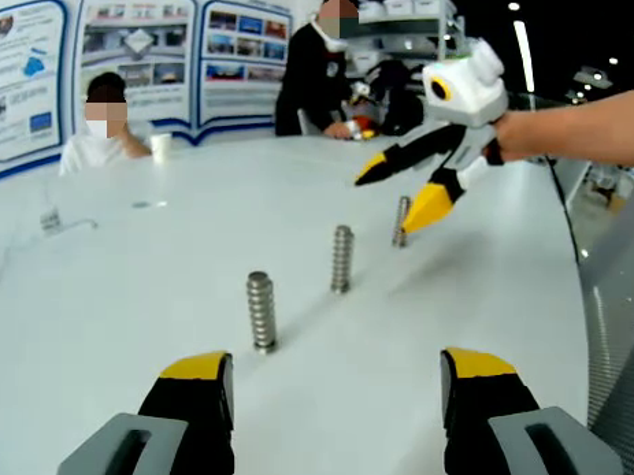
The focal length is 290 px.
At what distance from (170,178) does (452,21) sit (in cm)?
260.1

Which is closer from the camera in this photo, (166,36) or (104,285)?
(104,285)

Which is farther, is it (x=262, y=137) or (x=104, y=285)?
(x=262, y=137)

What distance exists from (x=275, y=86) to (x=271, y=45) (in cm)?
41.1

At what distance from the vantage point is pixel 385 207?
445 mm

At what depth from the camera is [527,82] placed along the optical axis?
289.6 centimetres

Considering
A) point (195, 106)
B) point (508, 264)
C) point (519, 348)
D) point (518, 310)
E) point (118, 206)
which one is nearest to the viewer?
point (519, 348)

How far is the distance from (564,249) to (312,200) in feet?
1.346

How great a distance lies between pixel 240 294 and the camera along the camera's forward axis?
23.7 cm

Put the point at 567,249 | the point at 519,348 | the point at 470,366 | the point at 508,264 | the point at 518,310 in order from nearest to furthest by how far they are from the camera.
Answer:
the point at 470,366
the point at 519,348
the point at 518,310
the point at 508,264
the point at 567,249

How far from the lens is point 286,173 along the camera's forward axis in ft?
2.068

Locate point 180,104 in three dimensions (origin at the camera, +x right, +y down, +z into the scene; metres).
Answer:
(-1.069, -0.997, 1.886)

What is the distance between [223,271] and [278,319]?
86 mm

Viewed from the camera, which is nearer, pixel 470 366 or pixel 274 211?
pixel 470 366

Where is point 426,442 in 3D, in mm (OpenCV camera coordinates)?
(56, 111, 118)

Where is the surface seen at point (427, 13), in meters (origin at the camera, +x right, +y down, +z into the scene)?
(0.882, -1.807, 1.700)

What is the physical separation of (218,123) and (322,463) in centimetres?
248.6

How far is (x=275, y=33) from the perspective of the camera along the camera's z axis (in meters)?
2.200

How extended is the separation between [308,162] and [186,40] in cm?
186.0

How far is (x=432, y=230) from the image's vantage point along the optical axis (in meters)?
0.369

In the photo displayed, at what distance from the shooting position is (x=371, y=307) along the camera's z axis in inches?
8.97

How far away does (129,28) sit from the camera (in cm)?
129.9

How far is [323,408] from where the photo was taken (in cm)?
14.4
